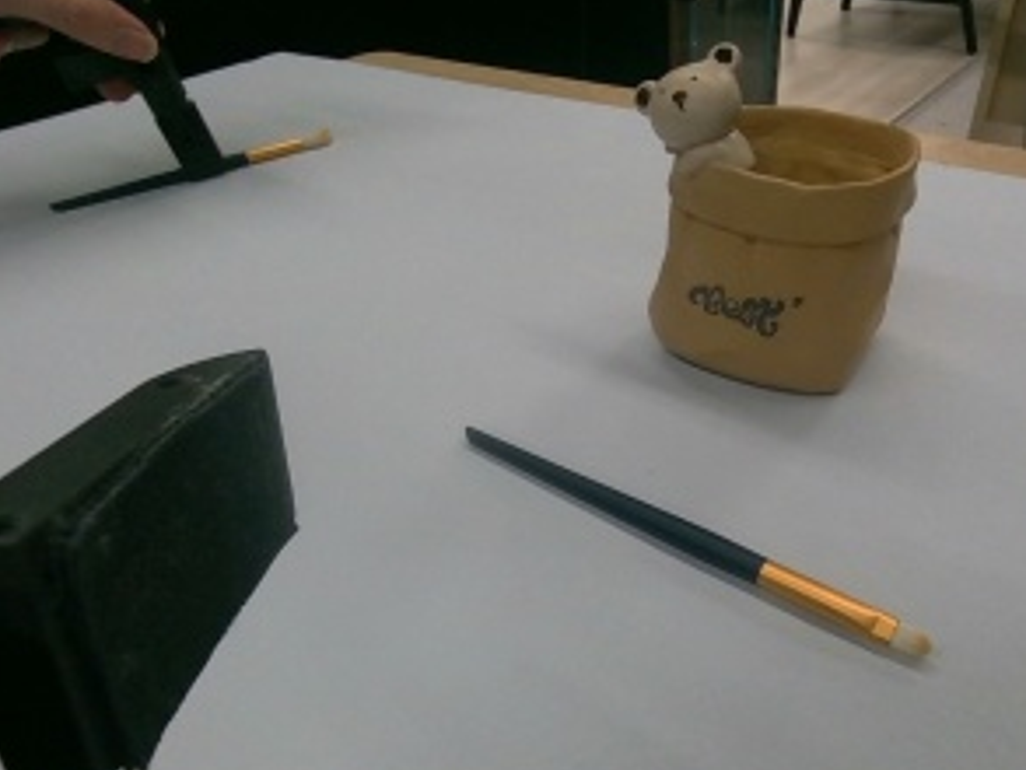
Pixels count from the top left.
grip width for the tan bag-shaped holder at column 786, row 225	71 millimeters
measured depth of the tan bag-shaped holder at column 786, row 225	226 millimeters
